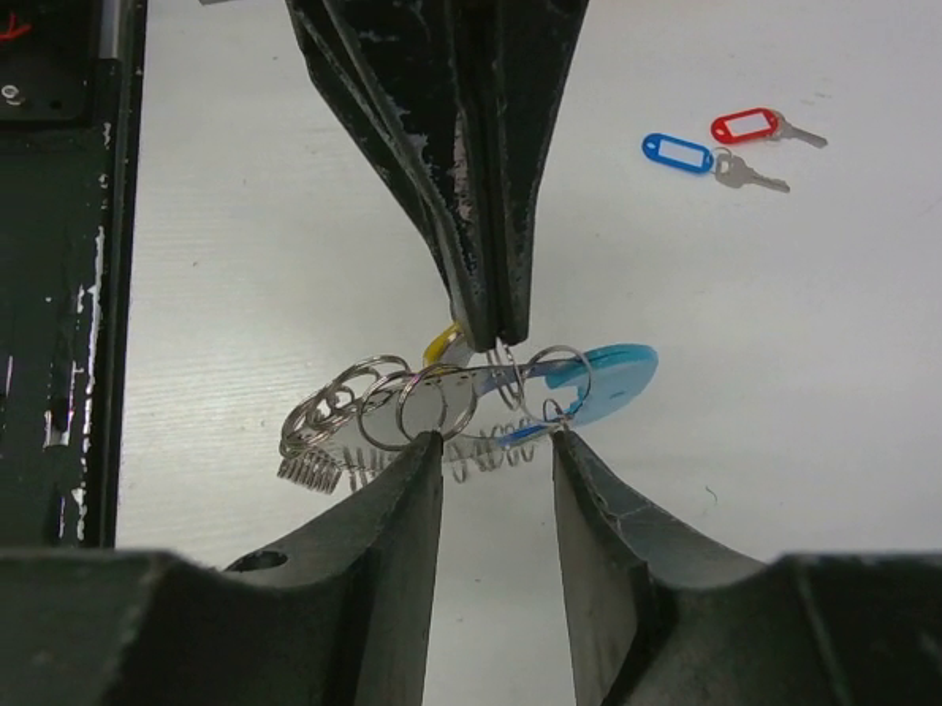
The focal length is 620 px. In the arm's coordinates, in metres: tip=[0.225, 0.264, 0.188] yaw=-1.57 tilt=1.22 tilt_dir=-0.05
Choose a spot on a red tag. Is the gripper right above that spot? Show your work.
Red tag: pixel (754, 124)
Going straight down, the gripper lands at: (447, 515)
Error right in the picture: about 0.200 m
Error up in the picture: about 0.264 m
Picture right, in the arm's axes = (cos(yaw), sin(yaw)) = (cos(-1.57), sin(-1.57)) = (0.001, -1.000)
Picture up, in the arm's axes = (-sin(yaw), cos(yaw)) = (1.000, 0.001)
Move = error right * picture right + error up * picture up = 0.200 * (0.001, -1.000) + 0.264 * (1.000, 0.001) = (0.264, -0.200) m
Goal = tip + move = (0.225, 0.264) + (0.264, -0.200) = (0.489, 0.064) m
Distance to move = sqrt(0.264^2 + (-0.200)^2) = 0.331 m
Lined up (within 0.02 m)? 0.331 >= 0.02, so no
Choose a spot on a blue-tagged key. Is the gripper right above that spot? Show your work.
Blue-tagged key: pixel (684, 155)
Going straight down, the gripper lands at: (447, 515)
Error right in the picture: about 0.147 m
Error up in the picture: about 0.232 m
Picture right, in the arm's axes = (cos(yaw), sin(yaw)) = (cos(-1.57), sin(-1.57)) = (0.001, -1.000)
Picture up, in the arm's axes = (-sin(yaw), cos(yaw)) = (1.000, 0.001)
Move = error right * picture right + error up * picture up = 0.147 * (0.001, -1.000) + 0.232 * (1.000, 0.001) = (0.232, -0.147) m
Goal = tip + move = (0.225, 0.264) + (0.232, -0.147) = (0.457, 0.117) m
Distance to move = sqrt(0.232^2 + (-0.147)^2) = 0.275 m
Lined up (within 0.02 m)? 0.275 >= 0.02, so no
